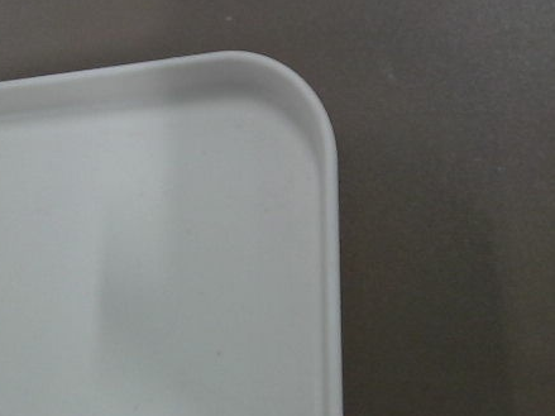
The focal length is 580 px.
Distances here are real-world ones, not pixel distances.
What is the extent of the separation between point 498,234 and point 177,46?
12.9 cm

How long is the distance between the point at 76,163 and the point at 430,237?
126 mm

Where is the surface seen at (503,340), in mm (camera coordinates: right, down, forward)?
(68, 40, 175)

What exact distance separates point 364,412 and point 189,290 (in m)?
0.068

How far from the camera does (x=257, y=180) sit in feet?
0.632

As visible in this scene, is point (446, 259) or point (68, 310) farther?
point (68, 310)

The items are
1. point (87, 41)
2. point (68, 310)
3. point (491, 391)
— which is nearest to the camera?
point (491, 391)

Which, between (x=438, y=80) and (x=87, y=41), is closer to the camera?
(x=438, y=80)

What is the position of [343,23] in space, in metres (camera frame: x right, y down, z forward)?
(0.022, -0.063, 0.197)

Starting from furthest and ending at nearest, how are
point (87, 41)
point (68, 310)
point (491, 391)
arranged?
point (87, 41) → point (68, 310) → point (491, 391)

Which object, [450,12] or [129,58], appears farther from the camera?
[129,58]

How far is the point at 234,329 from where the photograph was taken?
0.618ft

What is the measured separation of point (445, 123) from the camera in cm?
18.5

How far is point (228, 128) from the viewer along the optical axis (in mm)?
198

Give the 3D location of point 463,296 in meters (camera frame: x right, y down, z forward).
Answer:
(0.057, 0.027, 0.179)

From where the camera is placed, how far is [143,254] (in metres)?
0.199

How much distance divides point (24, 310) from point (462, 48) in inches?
6.82

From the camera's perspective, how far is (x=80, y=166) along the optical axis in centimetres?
21.0

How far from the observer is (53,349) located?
0.666 ft

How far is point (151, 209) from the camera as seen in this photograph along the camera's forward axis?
0.201 m

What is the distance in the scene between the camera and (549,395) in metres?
0.170

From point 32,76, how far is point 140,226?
82 mm

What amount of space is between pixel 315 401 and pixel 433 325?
0.043m
